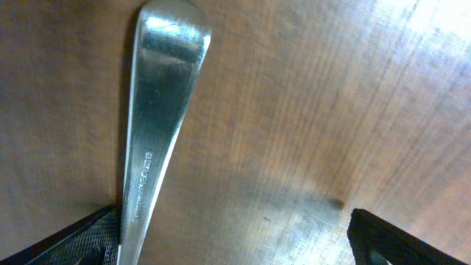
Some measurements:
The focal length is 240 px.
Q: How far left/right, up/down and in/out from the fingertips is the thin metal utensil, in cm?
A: left 1.6 centimeters, up 6.8 centimeters and back 0.3 centimeters
